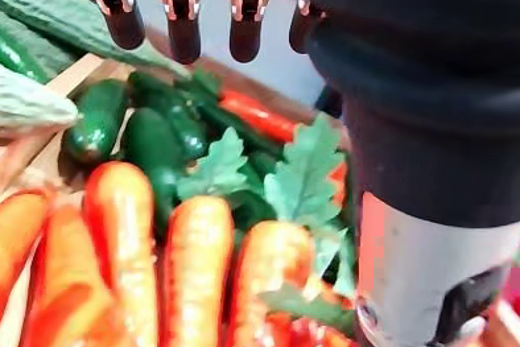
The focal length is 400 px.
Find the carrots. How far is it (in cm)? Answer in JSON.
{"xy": [190, 286], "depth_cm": 22.5}
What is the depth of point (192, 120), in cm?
42.2
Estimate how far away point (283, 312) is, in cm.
21.2
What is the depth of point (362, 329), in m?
0.095
